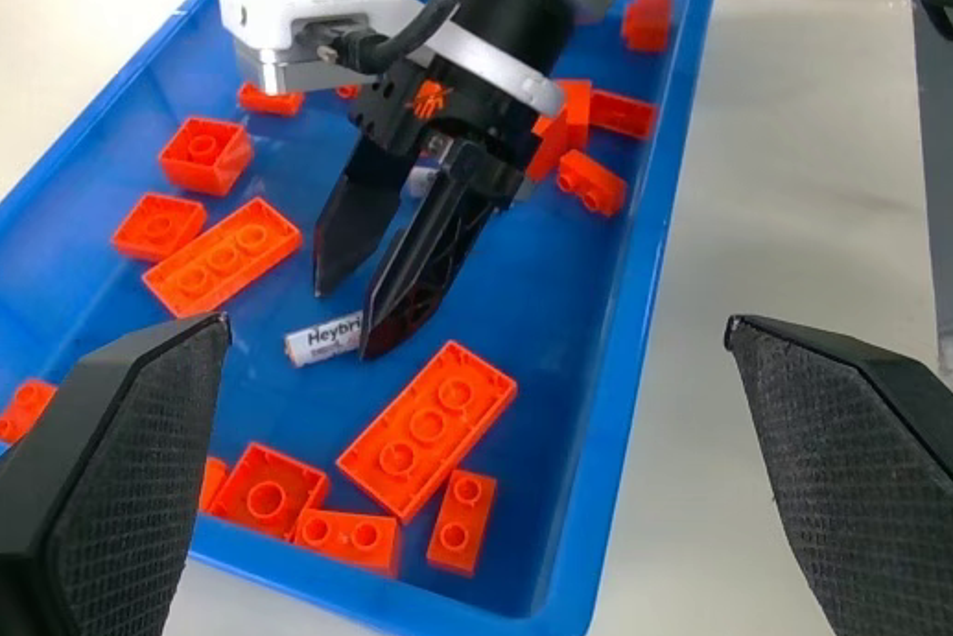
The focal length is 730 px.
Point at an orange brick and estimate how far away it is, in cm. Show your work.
Location: (406, 454)
Endpoints: (369, 495), (485, 364)
Size in the image = √((485 − 369)² + (495 − 364)²) = 175 px
Actual size ≈ 5.8 cm
Distance = focal length × actual size ÷ size in the image = 730 × 5.8 ÷ 175 = 24.2 cm
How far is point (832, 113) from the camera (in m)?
0.330
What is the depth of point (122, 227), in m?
0.293
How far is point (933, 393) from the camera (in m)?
0.069
